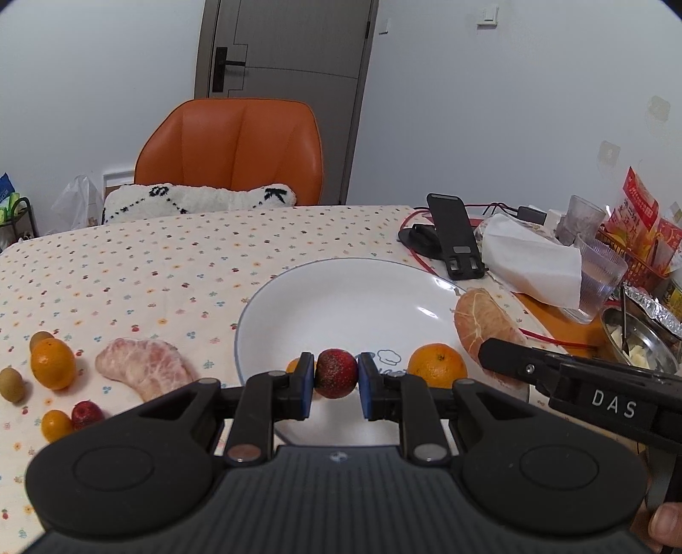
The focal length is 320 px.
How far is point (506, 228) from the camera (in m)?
0.380
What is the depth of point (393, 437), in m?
0.182
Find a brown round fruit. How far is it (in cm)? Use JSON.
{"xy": [337, 366], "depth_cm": 14.4}
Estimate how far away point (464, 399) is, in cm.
8.4
